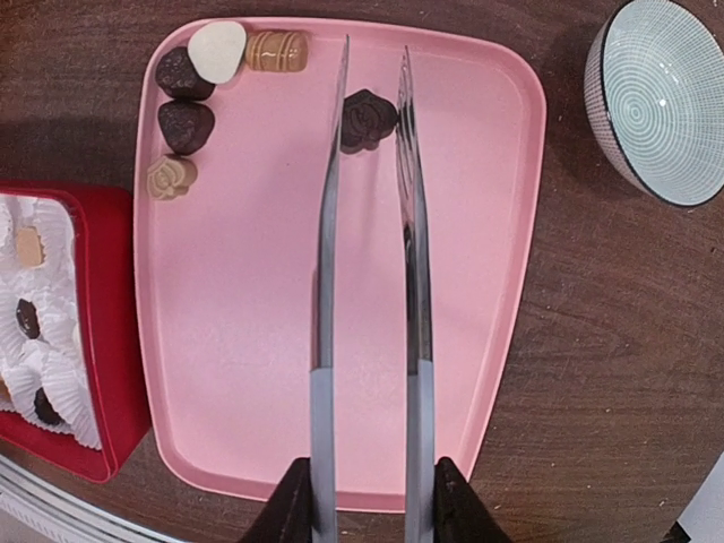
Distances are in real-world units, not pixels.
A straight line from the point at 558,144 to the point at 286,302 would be 18.2 centimetres long.
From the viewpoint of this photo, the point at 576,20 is 17.8 centimetres away.
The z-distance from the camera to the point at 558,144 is 19.7 centimetres.
